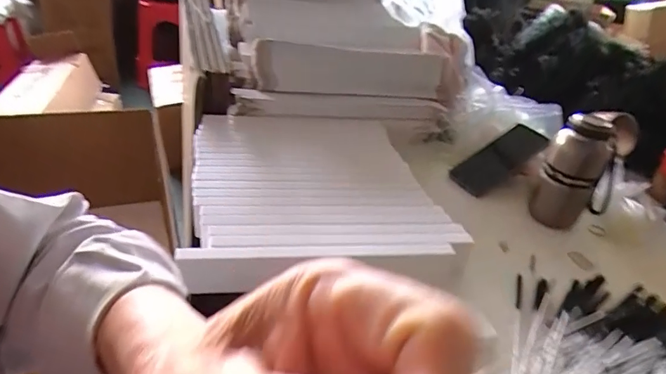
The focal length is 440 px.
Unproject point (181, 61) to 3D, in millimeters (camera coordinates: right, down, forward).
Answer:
(-620, -516, 1815)

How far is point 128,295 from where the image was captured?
223mm

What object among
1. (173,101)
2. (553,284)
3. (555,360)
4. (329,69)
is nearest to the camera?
(555,360)

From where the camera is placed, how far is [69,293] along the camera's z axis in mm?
240

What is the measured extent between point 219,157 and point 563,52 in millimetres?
718

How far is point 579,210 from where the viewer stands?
0.620 meters

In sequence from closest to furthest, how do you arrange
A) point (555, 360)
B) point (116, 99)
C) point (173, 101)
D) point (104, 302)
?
point (104, 302), point (555, 360), point (173, 101), point (116, 99)

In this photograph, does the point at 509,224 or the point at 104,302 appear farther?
the point at 509,224

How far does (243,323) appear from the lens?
0.439ft

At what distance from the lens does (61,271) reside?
24.9 cm

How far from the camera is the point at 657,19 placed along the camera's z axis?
2.234 meters

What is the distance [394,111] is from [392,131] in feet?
0.188

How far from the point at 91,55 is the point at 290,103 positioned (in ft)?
6.536

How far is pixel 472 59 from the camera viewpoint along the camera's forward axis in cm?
91.0

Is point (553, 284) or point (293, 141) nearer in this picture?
point (553, 284)

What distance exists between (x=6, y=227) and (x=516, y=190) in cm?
63.7

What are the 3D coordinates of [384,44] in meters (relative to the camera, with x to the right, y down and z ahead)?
(0.095, -0.265, 0.824)

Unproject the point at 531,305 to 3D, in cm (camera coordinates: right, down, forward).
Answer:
(21.9, 13.0, 48.9)

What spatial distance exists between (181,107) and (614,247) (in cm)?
171.8

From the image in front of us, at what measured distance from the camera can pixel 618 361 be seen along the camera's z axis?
397mm

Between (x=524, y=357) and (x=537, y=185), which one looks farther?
(x=537, y=185)

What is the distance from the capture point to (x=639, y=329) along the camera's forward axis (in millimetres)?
416

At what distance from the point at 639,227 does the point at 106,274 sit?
0.660 meters
